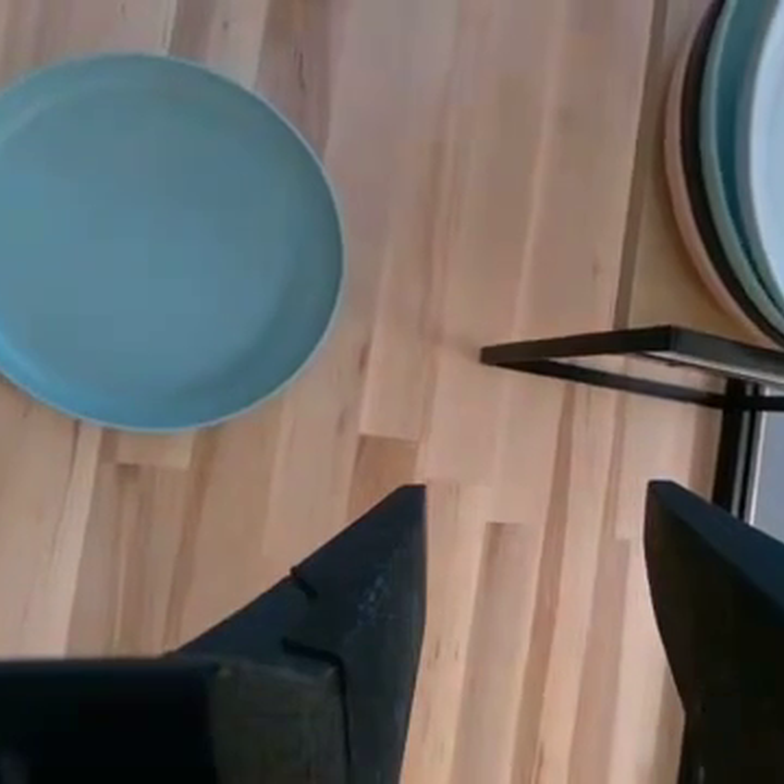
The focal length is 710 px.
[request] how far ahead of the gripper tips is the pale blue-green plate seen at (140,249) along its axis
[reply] That'd be 0.266 metres.
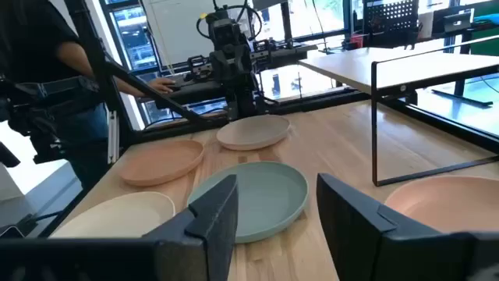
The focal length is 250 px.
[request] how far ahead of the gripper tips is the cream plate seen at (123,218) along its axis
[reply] That'd be 0.243 metres.
